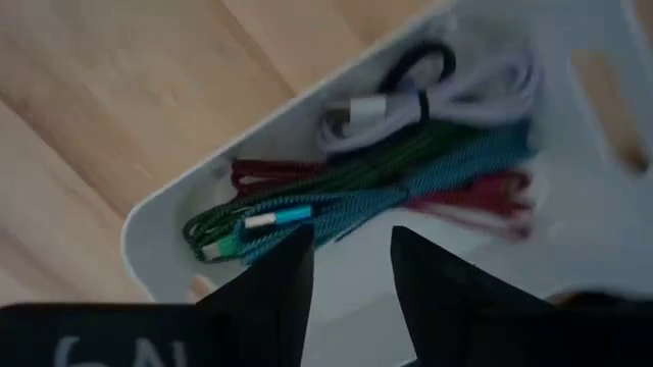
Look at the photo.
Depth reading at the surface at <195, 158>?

In camera coordinates, the surface at <195, 158> has a depth of 20.5 cm.

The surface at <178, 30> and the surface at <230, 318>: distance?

The segment joining the surface at <178, 30> and the surface at <230, 318> has a length of 19.9 cm.

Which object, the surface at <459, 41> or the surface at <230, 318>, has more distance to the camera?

Of the surface at <459, 41> and the surface at <230, 318>, the one farther from the camera is the surface at <459, 41>.

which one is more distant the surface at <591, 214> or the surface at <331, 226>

Comparing the surface at <591, 214> with the surface at <331, 226>, the object at greater depth is the surface at <591, 214>.

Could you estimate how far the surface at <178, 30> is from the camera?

The distance from the camera to the surface at <178, 30> is 18.8 cm.

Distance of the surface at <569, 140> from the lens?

Judging by eye, the surface at <569, 140> is 20.1 cm from the camera.

